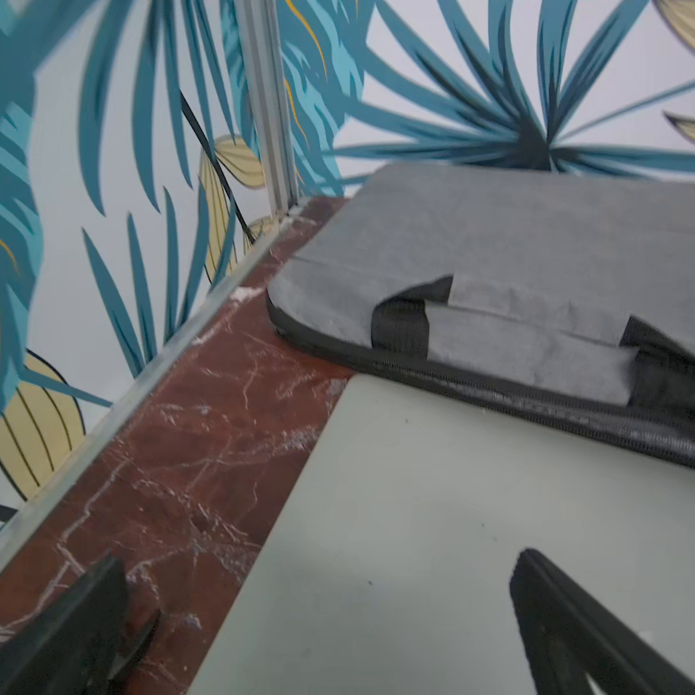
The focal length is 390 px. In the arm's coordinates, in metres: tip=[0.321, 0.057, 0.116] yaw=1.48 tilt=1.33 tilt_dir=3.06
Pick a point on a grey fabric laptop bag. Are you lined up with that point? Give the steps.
Grey fabric laptop bag: pixel (479, 310)
Where the gripper would land if it went straight down: (329, 672)
Gap right in the image ~ 0.107 m
Gap up in the image ~ 0.177 m
Image right, in the arm's axes = (cos(yaw), sin(yaw)) = (cos(1.48), sin(1.48)) = (0.091, 0.996)
Image up, in the arm's axes = (-sin(yaw), cos(yaw)) = (-0.996, 0.091)
Move = gap right * image right + gap up * image up = 0.107 * (0.091, 0.996) + 0.177 * (-0.996, 0.091) = (-0.167, 0.123) m
New position = tip + move = (0.321, 0.057) + (-0.167, 0.123) = (0.154, 0.180) m
Distance to move = sqrt((-0.167)**2 + 0.123**2) = 0.207 m
Lined up (within 0.02 m)? 0.207 >= 0.02, so no
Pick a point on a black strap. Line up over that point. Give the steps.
Black strap: pixel (676, 382)
Where the gripper would land if it went straight down: (329, 672)
Gap right in the image ~ 0.184 m
Gap up in the image ~ 0.102 m
Image right, in the arm's axes = (cos(yaw), sin(yaw)) = (cos(1.48), sin(1.48)) = (0.091, 0.996)
Image up, in the arm's axes = (-sin(yaw), cos(yaw)) = (-0.996, 0.091)
Move = gap right * image right + gap up * image up = 0.184 * (0.091, 0.996) + 0.102 * (-0.996, 0.091) = (-0.085, 0.193) m
New position = tip + move = (0.321, 0.057) + (-0.085, 0.193) = (0.236, 0.250) m
Distance to move = sqrt((-0.085)**2 + 0.193**2) = 0.211 m
Lined up to begin with (within 0.02 m)? 0.211 >= 0.02, so no
